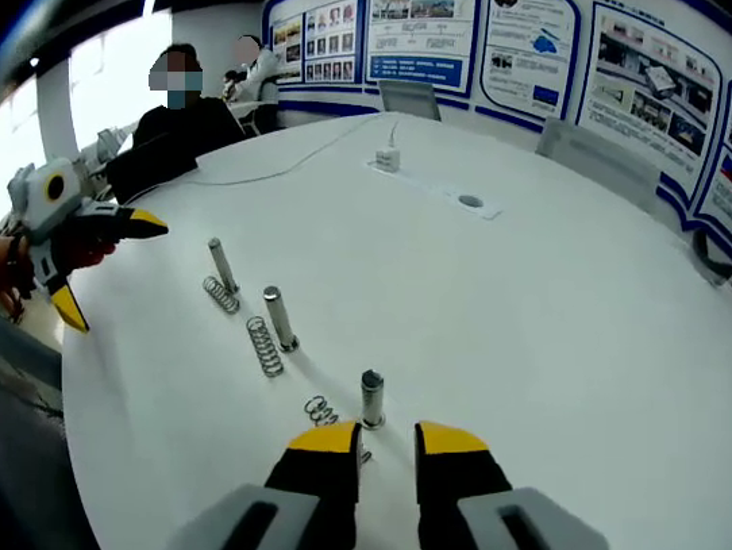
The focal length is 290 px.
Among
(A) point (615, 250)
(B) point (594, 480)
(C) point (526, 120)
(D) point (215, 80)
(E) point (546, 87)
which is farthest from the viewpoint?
(D) point (215, 80)

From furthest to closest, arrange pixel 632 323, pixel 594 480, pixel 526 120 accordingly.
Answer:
pixel 526 120, pixel 632 323, pixel 594 480

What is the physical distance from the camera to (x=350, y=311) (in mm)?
238

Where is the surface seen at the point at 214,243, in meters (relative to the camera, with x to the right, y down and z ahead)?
(-0.130, -0.028, 0.218)

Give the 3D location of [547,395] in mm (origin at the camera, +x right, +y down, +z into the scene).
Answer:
(137, 91, 171)

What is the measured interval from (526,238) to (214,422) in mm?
395

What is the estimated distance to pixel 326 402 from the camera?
17.7 cm

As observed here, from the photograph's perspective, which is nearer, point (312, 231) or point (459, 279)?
point (459, 279)

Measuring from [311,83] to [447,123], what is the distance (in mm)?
2057

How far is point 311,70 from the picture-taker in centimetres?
287.7

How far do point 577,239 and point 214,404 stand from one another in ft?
1.604

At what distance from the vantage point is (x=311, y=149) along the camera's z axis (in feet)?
1.987

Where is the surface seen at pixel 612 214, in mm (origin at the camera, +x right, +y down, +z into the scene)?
(549, -149, 454)

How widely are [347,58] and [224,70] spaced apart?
186.7 centimetres

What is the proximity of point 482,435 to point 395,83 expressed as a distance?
5.385 feet

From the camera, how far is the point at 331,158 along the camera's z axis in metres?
0.545

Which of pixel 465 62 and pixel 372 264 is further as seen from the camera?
pixel 465 62

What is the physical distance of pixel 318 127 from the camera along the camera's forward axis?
798 millimetres

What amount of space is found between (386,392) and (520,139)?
212.0cm

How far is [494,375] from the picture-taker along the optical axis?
0.619 ft

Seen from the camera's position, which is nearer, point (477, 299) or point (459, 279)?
point (477, 299)

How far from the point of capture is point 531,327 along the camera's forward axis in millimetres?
222

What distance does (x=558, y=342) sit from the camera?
0.208 m
